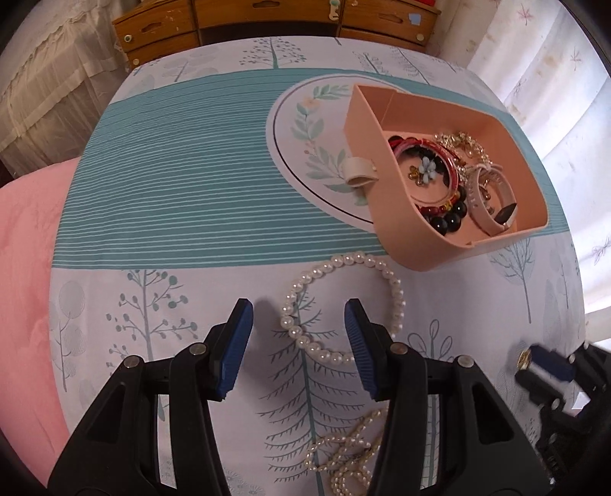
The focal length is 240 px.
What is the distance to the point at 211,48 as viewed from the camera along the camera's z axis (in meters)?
0.250

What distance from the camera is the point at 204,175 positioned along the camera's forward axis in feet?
0.543

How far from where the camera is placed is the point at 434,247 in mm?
110

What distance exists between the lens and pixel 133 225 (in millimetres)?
149

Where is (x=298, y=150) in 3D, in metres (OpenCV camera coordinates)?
(-0.001, -0.071, 0.176)

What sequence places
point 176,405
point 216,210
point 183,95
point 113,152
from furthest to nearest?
point 183,95 > point 113,152 > point 216,210 > point 176,405

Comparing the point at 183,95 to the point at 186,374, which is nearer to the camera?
the point at 186,374

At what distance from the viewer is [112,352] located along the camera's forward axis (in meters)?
0.114

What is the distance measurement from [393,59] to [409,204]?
0.306m

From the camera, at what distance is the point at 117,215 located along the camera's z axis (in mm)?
150

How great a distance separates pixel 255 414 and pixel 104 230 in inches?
7.08

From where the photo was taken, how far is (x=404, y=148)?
6.30 inches

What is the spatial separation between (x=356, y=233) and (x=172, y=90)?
0.263 meters

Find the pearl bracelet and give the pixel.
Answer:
(340, 305)

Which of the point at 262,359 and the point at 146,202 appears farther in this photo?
the point at 146,202

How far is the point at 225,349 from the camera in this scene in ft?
0.255

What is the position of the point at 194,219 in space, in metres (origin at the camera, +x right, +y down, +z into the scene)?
(-0.073, -0.014, 0.152)

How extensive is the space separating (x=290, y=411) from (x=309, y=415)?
0.011 m
